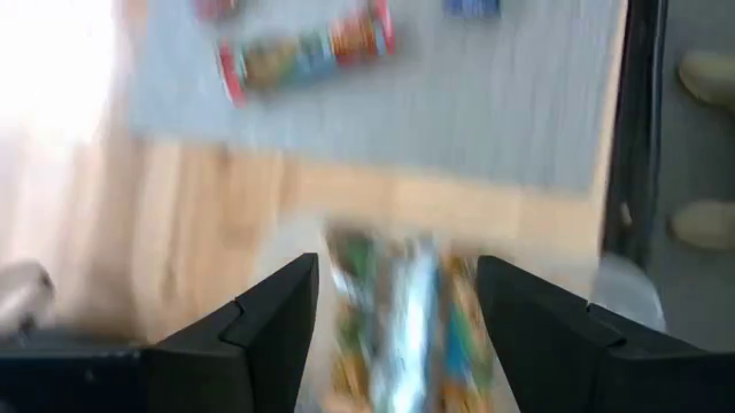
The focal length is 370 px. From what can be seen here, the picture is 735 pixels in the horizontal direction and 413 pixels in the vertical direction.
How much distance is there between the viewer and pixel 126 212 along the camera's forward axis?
28.8 cm

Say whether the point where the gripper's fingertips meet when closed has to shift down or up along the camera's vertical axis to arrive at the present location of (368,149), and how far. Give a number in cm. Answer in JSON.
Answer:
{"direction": "up", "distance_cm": 6.3}

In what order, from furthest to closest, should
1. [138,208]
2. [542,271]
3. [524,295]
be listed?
[138,208]
[542,271]
[524,295]

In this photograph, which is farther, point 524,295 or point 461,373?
point 461,373

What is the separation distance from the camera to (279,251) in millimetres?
272

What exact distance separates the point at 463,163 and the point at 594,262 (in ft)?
0.361

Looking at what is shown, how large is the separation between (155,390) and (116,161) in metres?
0.319

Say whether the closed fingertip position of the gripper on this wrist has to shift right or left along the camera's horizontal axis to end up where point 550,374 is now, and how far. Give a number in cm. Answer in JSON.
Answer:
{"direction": "right", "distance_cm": 2.5}

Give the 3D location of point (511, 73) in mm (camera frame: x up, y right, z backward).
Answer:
(98, 101, -266)

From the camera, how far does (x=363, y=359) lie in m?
0.260

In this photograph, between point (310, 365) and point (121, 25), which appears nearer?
point (310, 365)

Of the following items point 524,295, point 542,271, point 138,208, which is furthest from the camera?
point 138,208

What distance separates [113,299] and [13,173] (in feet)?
0.453

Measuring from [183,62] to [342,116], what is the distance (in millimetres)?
138

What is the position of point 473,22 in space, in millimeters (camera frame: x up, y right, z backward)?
(138, 75, -270)

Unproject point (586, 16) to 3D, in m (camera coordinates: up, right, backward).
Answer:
(0.138, 0.154, -0.262)

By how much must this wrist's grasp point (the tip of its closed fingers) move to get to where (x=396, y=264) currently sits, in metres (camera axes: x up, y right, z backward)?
(-0.019, 0.008, -0.154)

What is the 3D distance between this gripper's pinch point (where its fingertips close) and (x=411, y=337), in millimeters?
164

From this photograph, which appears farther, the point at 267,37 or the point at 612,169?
the point at 267,37

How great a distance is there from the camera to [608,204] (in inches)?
9.94

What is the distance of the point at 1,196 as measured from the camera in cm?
30.2

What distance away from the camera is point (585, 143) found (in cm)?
25.6

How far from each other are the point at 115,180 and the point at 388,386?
0.858 feet

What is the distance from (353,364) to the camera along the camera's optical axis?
259 mm

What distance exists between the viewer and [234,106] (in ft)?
0.936

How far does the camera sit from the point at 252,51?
11.01 inches

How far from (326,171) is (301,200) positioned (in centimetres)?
2.8
